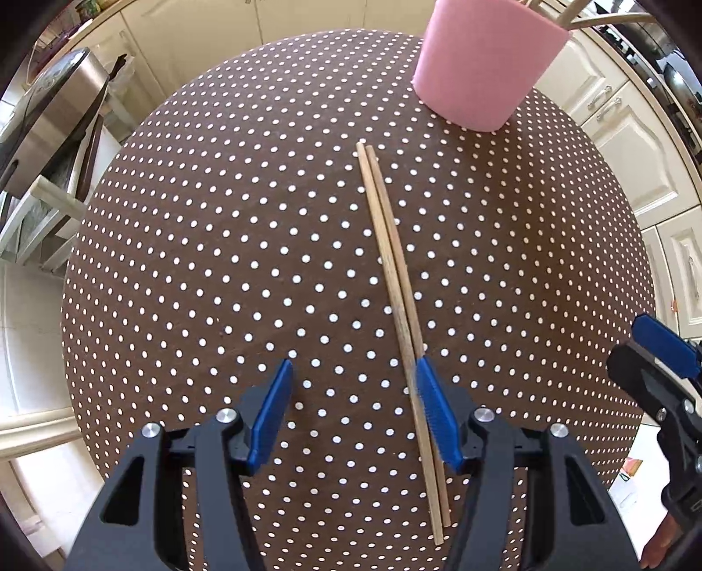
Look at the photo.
Along the viewing direction, how far away is the spot at column 213, row 186?
About 13.1 cm.
Distance between the spot at column 246, row 380 and the spot at column 417, row 216 please
About 11.9 cm.
Quick check: how far is the spot at column 213, row 186 from the spot at column 343, row 329?
About 10.9 cm.
Who is nearer to the camera, the spot at column 417, row 216 or the spot at column 232, row 456?
The spot at column 232, row 456.
